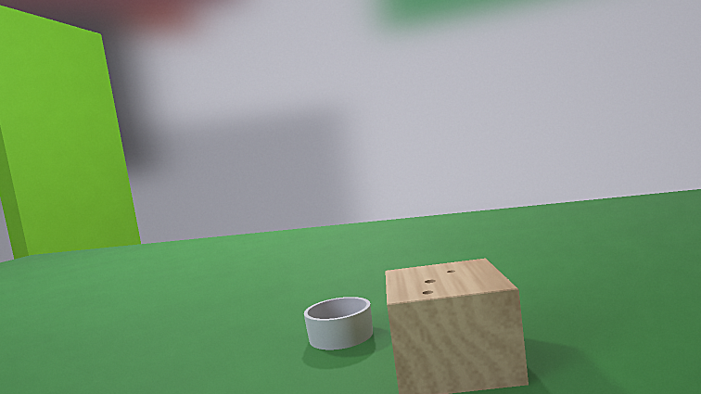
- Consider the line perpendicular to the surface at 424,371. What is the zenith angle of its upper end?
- 90 deg.
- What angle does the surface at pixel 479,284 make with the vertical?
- 90 deg.
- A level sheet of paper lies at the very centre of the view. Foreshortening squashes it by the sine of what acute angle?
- 4 deg.
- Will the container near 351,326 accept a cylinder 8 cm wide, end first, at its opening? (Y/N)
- N.
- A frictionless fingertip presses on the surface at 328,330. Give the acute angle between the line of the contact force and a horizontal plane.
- 2 deg.
